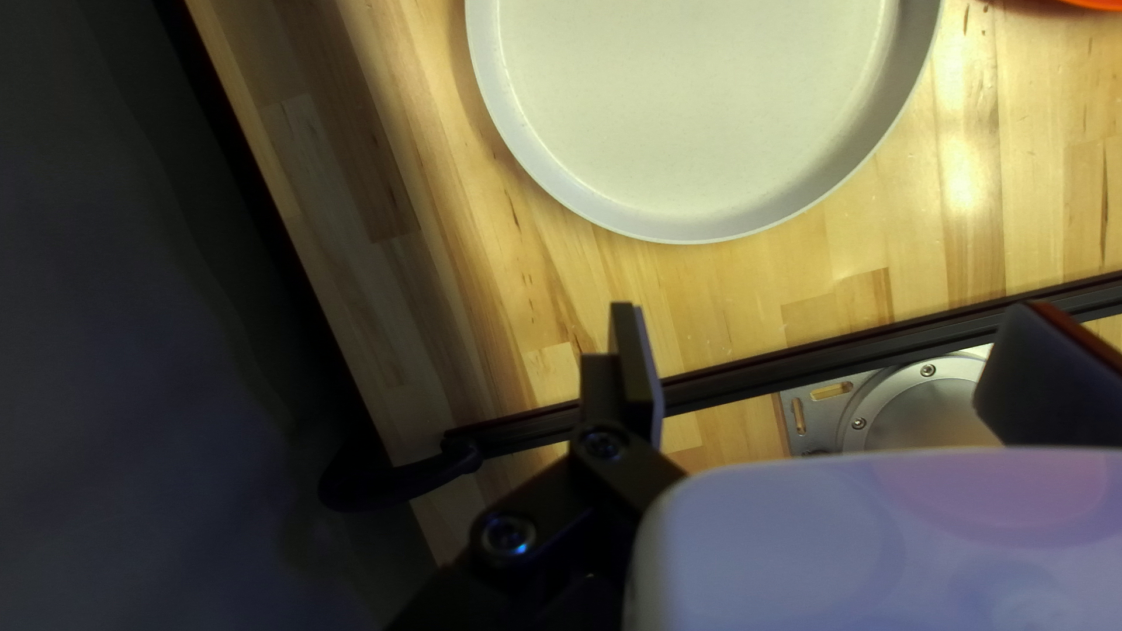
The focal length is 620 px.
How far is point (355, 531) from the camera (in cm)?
48.7
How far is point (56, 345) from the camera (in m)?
0.334
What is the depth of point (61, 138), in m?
0.370
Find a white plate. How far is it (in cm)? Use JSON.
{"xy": [691, 113], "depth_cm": 36.1}
